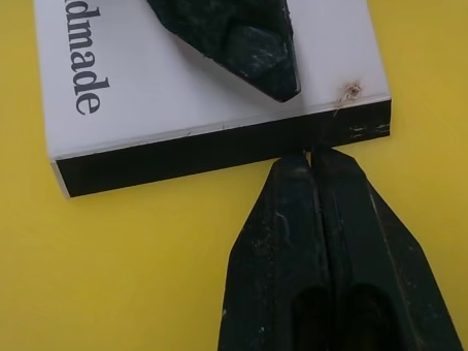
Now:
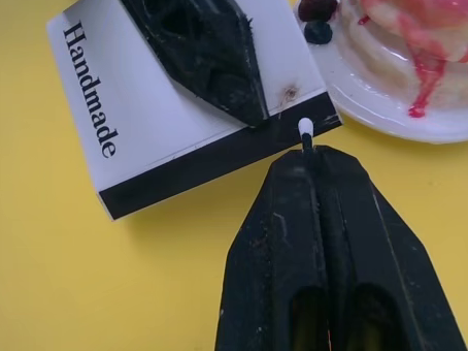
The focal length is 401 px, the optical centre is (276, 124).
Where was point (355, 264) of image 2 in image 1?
on the gripper
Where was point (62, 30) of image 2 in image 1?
moved
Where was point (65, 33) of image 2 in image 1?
moved
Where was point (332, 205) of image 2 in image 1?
on the gripper
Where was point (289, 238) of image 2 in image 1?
on the gripper
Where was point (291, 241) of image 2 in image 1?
on the gripper
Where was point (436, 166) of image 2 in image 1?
out of view
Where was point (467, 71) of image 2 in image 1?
out of view
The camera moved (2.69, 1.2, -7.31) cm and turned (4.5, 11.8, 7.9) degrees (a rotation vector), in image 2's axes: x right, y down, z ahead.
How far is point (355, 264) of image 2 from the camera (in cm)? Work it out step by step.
Match in image 1: it moves with the camera, so can't triangulate
Depth: about 6.0 cm
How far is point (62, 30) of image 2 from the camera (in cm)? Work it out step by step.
Match in image 1: it moved, so can't triangulate
Depth: about 13.1 cm
